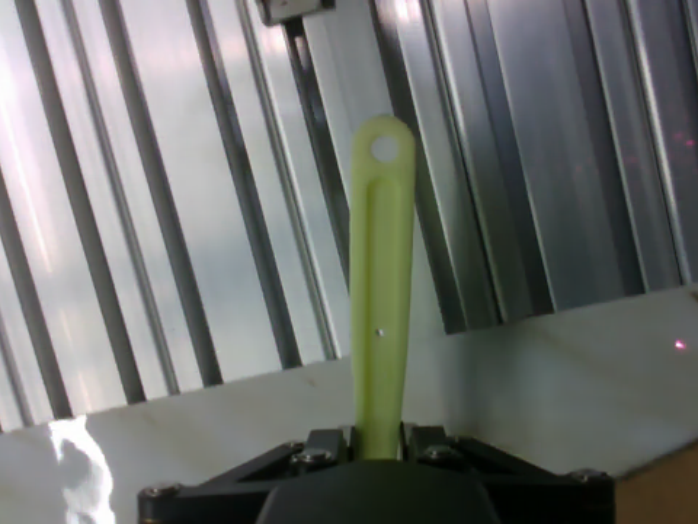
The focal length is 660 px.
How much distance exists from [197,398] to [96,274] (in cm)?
7.6

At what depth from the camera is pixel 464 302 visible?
0.30 metres

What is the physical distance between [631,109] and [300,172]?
0.15 meters

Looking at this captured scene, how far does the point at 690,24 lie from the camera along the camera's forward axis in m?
0.27

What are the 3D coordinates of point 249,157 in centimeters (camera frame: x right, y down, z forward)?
(-4.6, -4.8, 30.5)

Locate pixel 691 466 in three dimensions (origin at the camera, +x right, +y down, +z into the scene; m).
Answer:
(0.150, 0.089, 0.281)

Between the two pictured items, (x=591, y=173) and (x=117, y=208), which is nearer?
(x=591, y=173)

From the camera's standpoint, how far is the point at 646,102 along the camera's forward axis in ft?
0.90

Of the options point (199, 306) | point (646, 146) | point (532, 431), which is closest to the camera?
point (646, 146)

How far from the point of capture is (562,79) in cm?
27.8

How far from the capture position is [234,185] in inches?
12.13

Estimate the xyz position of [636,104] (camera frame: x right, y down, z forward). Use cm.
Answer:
(12.2, -6.7, 27.4)

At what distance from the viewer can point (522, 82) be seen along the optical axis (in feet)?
0.92

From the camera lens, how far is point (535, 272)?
289 mm

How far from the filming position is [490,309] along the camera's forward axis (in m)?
0.29

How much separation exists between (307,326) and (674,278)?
0.17 m

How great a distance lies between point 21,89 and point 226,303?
0.14 m

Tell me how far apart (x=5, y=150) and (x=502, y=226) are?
23.7 centimetres

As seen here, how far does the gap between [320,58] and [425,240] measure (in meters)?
0.09

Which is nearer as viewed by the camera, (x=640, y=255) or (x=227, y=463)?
(x=640, y=255)

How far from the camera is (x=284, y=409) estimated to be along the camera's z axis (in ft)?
1.03

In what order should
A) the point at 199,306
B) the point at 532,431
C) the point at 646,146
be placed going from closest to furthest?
1. the point at 646,146
2. the point at 532,431
3. the point at 199,306

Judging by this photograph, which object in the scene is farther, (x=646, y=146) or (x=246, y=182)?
(x=246, y=182)
